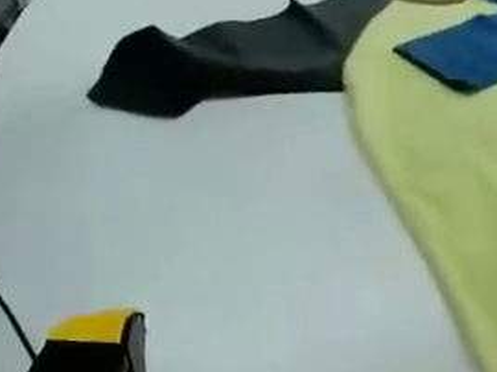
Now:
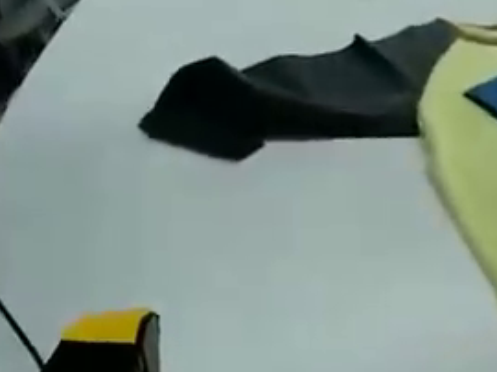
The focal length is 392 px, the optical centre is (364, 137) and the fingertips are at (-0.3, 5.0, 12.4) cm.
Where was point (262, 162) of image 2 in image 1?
[197, 121]
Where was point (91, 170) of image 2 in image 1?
[44, 139]
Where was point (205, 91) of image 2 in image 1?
[143, 58]
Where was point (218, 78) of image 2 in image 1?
[155, 45]
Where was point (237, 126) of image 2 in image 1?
[173, 89]
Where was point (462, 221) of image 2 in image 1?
[382, 172]
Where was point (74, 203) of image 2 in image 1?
[29, 171]
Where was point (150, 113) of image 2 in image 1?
[96, 83]
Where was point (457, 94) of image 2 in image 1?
[386, 50]
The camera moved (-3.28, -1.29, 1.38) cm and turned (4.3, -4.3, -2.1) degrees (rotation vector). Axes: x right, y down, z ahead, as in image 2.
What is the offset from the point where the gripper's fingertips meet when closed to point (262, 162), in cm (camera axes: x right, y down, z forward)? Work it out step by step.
Same point in image 1: (197, 121)
Lens distortion: too large to triangulate
Depth by eye ≈ 26.9 cm
Right of the camera ≈ -7.2 cm
Down from the camera ≈ 1.8 cm
From the fingertips = (right, down, depth) − fingertips = (-7.2, 1.8, 26.9) − (-0.3, 5.0, 12.4) = (-6.9, -3.2, 14.5) cm
Between the fingers? no
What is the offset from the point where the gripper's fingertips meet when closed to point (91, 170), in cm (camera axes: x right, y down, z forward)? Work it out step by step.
Same point in image 1: (44, 139)
Lens distortion: too large to triangulate
Depth by eye ≈ 24.3 cm
Right of the camera ≈ -20.7 cm
Down from the camera ≈ 2.5 cm
From the fingertips = (right, down, depth) − fingertips = (-20.7, 2.5, 24.3) − (-0.3, 5.0, 12.4) = (-20.4, -2.5, 11.9) cm
Between the fingers? no
